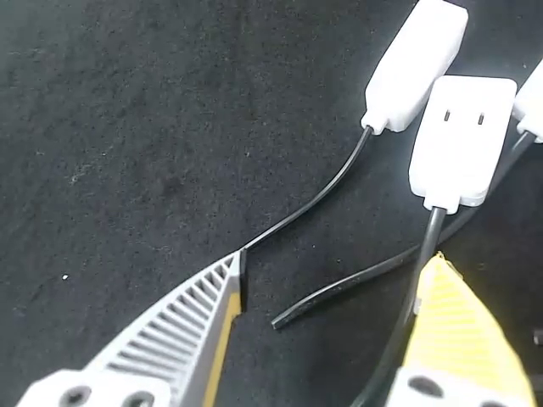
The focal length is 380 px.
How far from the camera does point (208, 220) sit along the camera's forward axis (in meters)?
0.179

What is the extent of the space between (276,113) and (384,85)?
5.4 cm

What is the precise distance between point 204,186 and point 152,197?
1.06 inches

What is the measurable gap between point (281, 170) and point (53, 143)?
0.129 meters

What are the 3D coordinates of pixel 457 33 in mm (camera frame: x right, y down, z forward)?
(79, -68, 158)

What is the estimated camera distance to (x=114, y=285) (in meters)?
0.177

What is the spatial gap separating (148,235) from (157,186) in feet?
0.082

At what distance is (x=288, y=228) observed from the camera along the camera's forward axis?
0.170 m

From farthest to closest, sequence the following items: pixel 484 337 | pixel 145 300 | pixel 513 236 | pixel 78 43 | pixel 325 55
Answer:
pixel 78 43, pixel 325 55, pixel 145 300, pixel 513 236, pixel 484 337

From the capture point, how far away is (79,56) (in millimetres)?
231

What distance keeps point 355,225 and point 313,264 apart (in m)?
0.025

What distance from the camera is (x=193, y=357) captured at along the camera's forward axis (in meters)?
0.086

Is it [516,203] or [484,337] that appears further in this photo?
[516,203]

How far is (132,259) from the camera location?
180mm

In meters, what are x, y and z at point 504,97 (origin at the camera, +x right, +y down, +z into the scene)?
(0.092, -0.039, 0.148)

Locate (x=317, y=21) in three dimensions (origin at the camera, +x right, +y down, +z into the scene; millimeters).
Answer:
(29, -95, 207)

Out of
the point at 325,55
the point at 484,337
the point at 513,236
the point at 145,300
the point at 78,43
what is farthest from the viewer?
the point at 78,43

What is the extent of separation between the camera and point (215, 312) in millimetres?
99

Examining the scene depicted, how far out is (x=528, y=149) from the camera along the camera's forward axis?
0.529ft

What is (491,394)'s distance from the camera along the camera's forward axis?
7.1cm

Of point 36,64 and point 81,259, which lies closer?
point 81,259

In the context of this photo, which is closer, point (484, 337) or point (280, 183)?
point (484, 337)

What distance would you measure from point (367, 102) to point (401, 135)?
2.4 centimetres
